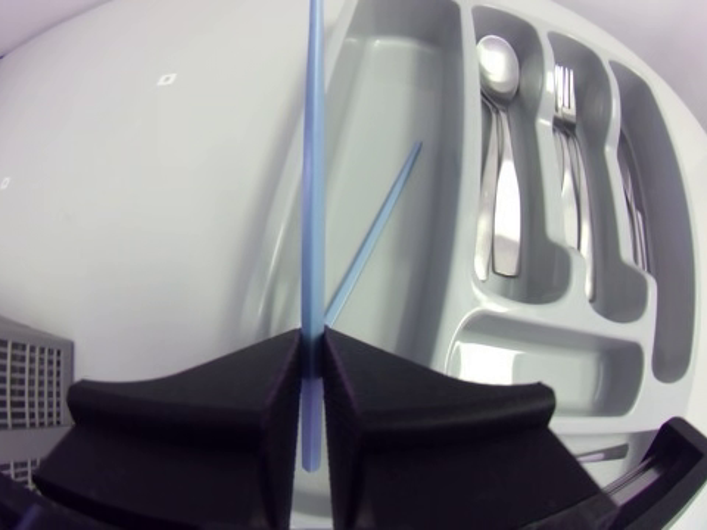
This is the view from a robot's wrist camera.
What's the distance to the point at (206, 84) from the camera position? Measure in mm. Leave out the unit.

232

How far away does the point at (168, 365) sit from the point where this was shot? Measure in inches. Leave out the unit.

6.6

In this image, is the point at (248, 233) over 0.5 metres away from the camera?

Nope

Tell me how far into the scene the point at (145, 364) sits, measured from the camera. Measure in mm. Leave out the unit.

168

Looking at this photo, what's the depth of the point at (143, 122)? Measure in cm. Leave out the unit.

22.2

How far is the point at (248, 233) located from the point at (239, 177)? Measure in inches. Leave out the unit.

1.6

